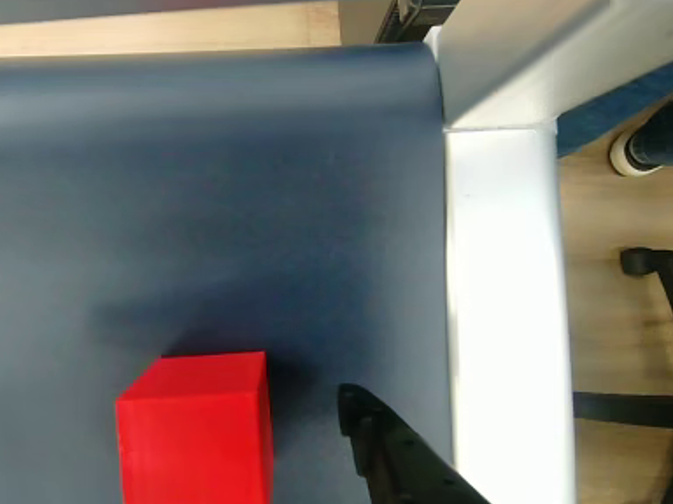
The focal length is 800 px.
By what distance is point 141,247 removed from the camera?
19.3 cm

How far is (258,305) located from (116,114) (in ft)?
0.194

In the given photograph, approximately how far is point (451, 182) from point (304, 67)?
4.8cm

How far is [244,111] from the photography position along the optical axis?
196 mm

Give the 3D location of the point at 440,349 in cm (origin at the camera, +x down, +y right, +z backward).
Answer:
(2.5, 2.7, -20.3)

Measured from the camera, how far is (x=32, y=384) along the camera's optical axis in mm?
189

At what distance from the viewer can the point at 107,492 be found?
19.0 cm

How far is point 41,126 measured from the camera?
18.9 cm

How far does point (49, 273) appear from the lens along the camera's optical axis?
190 millimetres

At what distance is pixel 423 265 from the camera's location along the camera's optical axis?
7.98 inches

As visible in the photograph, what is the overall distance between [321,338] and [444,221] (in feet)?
0.141

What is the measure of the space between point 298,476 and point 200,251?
62mm

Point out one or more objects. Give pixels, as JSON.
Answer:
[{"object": "small bright red plain-faced cube", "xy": [198, 445]}]

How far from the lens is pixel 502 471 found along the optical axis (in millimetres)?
204

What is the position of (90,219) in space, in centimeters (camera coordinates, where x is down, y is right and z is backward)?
(-0.8, -6.1, -19.1)
